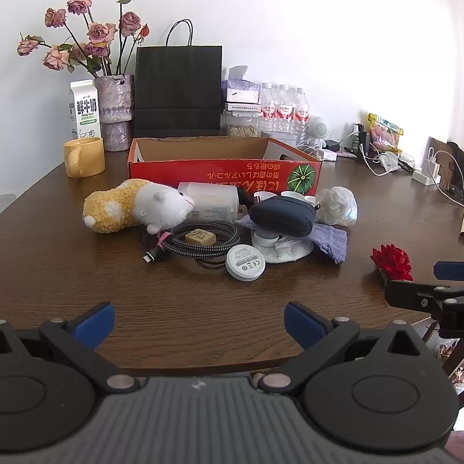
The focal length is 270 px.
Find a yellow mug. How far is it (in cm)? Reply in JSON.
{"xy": [83, 154], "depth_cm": 51.2}
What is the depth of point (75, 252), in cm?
29.7
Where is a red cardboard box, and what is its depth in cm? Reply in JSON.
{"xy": [253, 163], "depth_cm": 39.9}
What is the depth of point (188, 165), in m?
0.38
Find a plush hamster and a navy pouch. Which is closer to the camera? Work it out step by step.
Plush hamster: pixel (139, 200), depth: about 30.3 cm
Navy pouch: pixel (281, 215), depth: about 26.6 cm
Depths: 26.6 < 30.3
Closer: navy pouch
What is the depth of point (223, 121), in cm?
75.9
